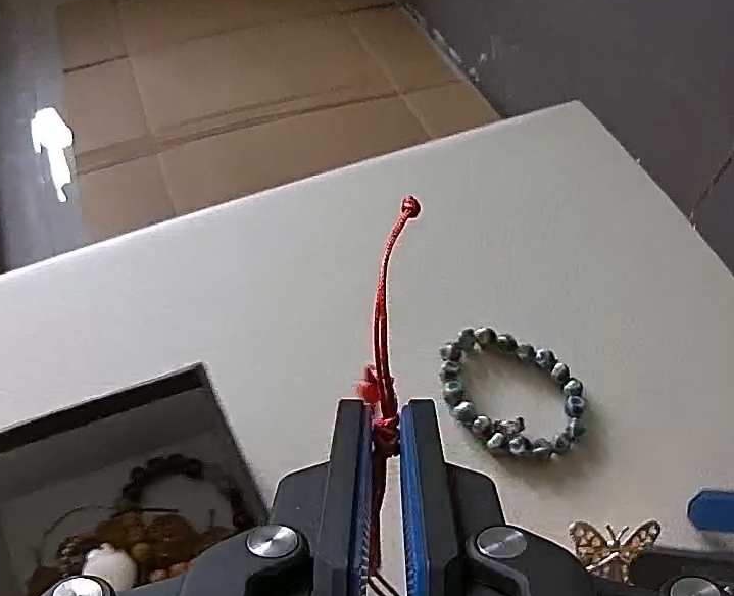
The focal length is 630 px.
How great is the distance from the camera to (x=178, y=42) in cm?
102.5

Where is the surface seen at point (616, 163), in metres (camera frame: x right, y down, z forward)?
(0.146, -0.077, 0.342)

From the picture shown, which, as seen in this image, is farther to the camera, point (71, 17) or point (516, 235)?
point (71, 17)

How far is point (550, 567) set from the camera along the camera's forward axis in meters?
0.074

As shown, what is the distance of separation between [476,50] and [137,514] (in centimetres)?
98.4

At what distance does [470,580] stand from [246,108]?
3.124ft

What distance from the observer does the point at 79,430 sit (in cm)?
18.7

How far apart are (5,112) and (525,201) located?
0.930 meters

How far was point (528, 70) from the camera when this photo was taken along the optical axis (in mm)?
897

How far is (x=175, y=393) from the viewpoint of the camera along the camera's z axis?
0.648ft

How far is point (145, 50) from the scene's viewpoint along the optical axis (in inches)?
39.50

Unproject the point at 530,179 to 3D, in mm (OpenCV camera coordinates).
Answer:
(89, -64, 329)

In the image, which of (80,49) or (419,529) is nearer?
(419,529)

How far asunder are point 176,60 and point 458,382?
0.939 meters

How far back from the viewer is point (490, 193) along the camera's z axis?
0.320m

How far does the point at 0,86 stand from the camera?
0.926 m

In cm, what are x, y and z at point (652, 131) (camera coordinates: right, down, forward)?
(36.2, -20.7, 71.9)

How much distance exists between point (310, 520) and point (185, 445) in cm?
15.7

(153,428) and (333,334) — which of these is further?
(333,334)

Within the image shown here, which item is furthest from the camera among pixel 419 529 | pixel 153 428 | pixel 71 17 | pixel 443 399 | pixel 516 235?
pixel 71 17

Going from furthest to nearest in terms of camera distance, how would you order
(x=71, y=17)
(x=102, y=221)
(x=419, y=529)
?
(x=71, y=17)
(x=102, y=221)
(x=419, y=529)

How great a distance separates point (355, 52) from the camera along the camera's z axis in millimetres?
1050

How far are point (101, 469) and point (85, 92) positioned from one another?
2.950 ft
